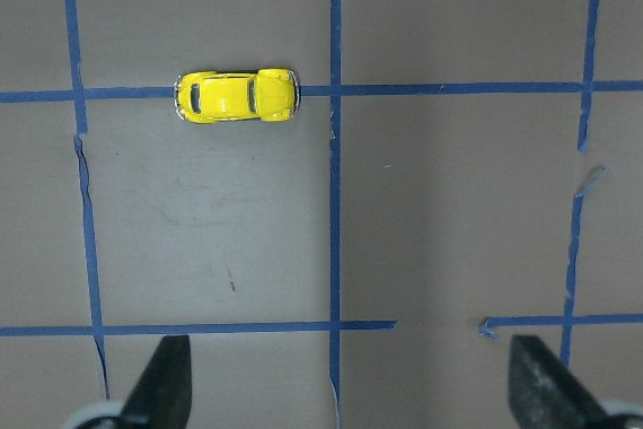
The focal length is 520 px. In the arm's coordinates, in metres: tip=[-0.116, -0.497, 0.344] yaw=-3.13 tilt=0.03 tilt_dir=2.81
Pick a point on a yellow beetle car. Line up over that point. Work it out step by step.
Yellow beetle car: at (265, 95)
Where the gripper would land: (311, 174)
Error right in the image ≈ -0.040 m
Error up in the image ≈ 0.077 m
Image right, in the arm's axes = (cos(yaw), sin(yaw)) = (cos(-3.13), sin(-3.13)) = (-1.000, -0.012)
Image up, in the arm's axes = (-sin(yaw), cos(yaw)) = (0.012, -1.000)
Move = error right × image right + error up × image up = -0.040 × (-1.000, -0.012) + 0.077 × (0.012, -1.000) = (0.041, -0.077) m
Target = tip + move = (-0.116, -0.497) + (0.041, -0.077) = (-0.075, -0.574) m
Distance to move = √(0.041² + (-0.077)²) = 0.087 m
Lined up before the move (within 0.02 m)? 0.087 ≥ 0.02, so no
